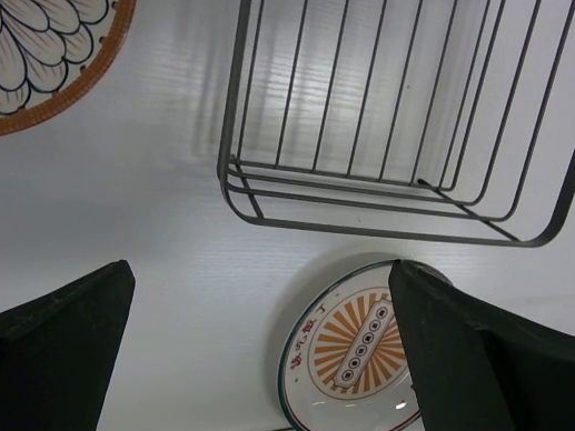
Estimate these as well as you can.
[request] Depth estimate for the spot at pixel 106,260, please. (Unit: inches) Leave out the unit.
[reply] 12.4
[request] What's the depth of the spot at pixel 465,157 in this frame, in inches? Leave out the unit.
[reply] 16.0
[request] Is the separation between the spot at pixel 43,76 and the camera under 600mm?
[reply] Yes.
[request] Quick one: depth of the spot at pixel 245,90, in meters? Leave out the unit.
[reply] 0.316
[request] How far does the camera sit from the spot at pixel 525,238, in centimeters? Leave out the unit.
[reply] 46.3
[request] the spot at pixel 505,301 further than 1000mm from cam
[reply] No.
